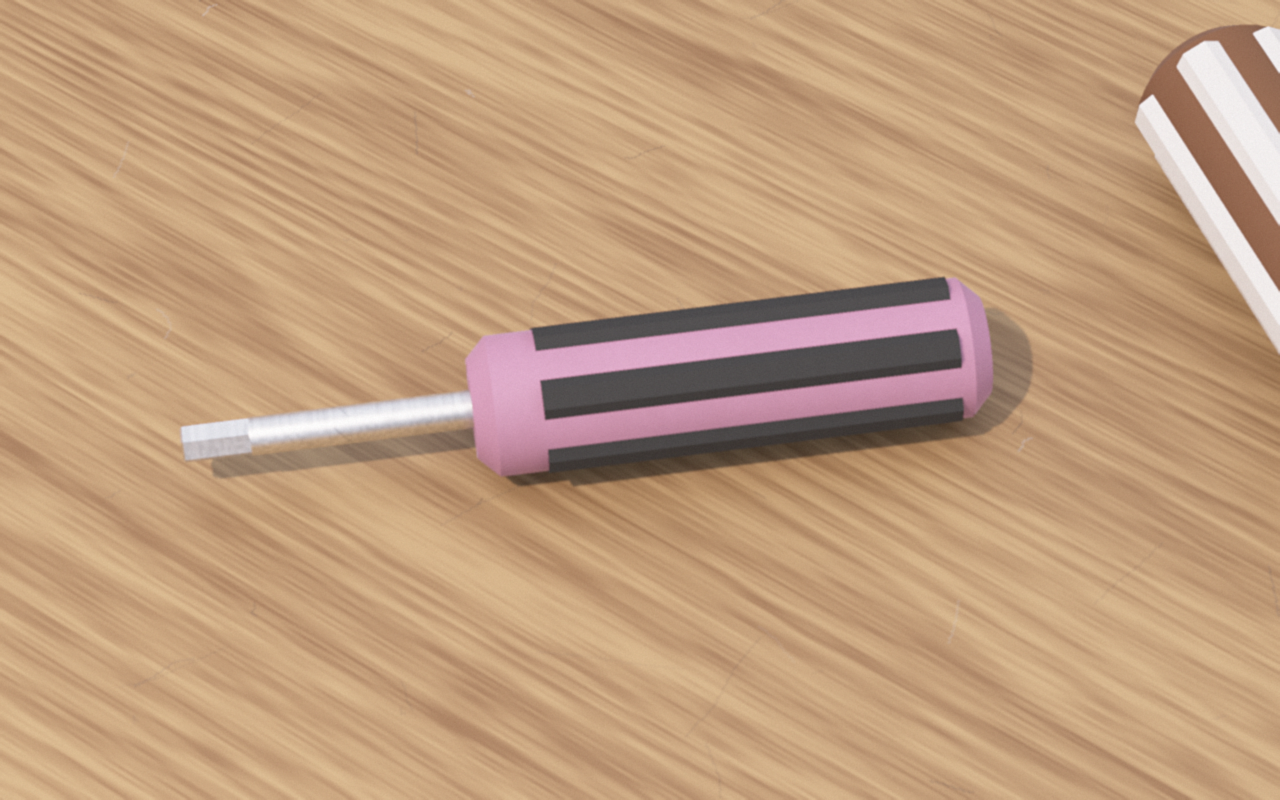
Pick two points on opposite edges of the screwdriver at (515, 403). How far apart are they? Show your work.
True size: about 11.8 cm
Edge pixels: (181, 445), (990, 344)
Size in pixels = sqrt((990 - 181)^2 + (445 - 344)^2) = 815 px
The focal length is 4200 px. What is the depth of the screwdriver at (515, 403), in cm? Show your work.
Depth = focal length * true size / size in pixels = 4200 * 11.8 / 815 = 60.8 cm
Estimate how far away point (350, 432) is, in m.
0.611
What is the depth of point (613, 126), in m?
0.662
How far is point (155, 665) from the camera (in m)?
0.602
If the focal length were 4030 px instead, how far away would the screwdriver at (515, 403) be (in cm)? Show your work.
Depth = focal length * true size / size in pixels = 4030 * 11.8 / 815 = 58.3 cm
